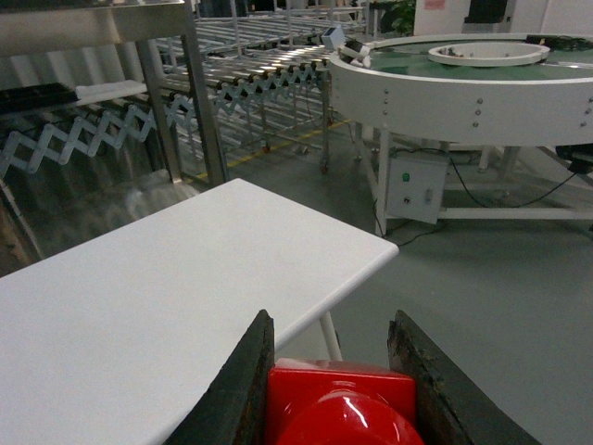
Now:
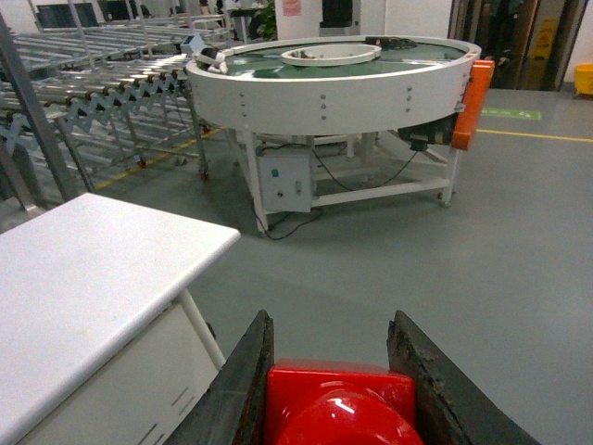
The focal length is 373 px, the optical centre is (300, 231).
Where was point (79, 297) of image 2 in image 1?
[234, 288]
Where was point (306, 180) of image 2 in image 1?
[438, 189]
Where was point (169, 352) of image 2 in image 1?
[298, 356]
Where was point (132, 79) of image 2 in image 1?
[274, 67]
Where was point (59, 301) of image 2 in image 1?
[216, 289]
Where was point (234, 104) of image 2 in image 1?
[376, 100]
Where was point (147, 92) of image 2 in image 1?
[287, 81]
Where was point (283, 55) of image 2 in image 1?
[430, 51]
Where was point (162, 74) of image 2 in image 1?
[302, 65]
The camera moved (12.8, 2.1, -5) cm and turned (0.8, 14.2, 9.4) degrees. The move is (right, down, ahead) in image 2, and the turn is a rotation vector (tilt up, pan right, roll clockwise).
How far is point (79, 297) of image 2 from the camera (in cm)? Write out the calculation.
In image 1: (234, 288)
Lens distortion: small
With the camera's turn undone = (234, 288) rotated by (-0.8, -14.2, -9.4) degrees = (144, 317)
Disparity in x = 144 - 79 = 65 px
Pixels from centre = 144 - 300 = -156 px
Depth = (focal length × move right - pixels from centre × move ahead) / disparity = (373 × 12.8 - (-156) × (-5)) / 65 = (4774.4 - 780) / 65 = 3994.4 / 65 = 61.5 cm
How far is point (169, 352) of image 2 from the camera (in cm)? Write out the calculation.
In image 1: (298, 356)
Lens distortion: small
With the camera's turn undone = (298, 356) rotated by (-0.8, -14.2, -9.4) degrees = (226, 371)
Disparity in x = 226 - 169 = 57 px
Pixels from centre = 226 - 300 = -74 px
Depth = (focal length × move right - pixels from centre × move ahead) / disparity = (373 × 12.8 - (-74) × (-5)) / 57 = (4774.4 - 370) / 57 = 4404.4 / 57 = 77.3 cm
